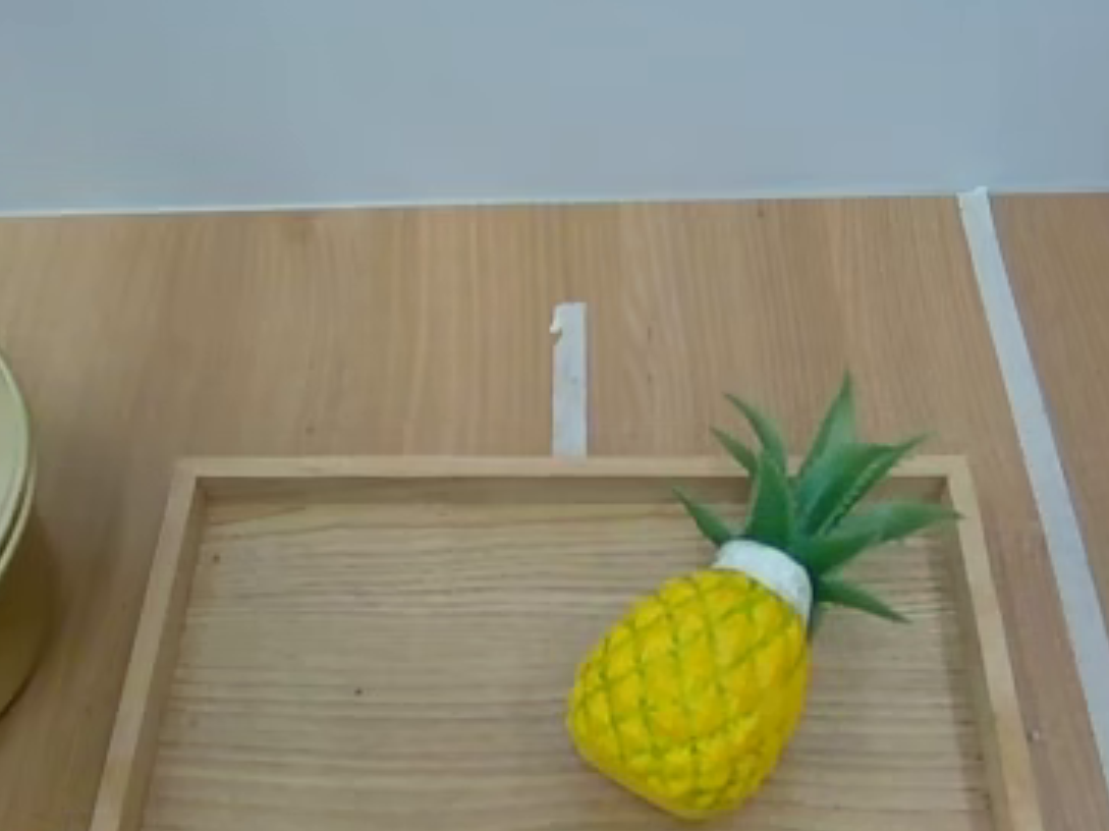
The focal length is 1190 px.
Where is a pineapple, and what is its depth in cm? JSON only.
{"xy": [688, 695], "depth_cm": 29.9}
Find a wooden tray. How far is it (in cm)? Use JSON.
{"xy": [343, 780], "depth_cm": 35.0}
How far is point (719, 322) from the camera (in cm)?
44.9
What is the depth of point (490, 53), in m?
0.429
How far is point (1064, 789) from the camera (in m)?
0.347
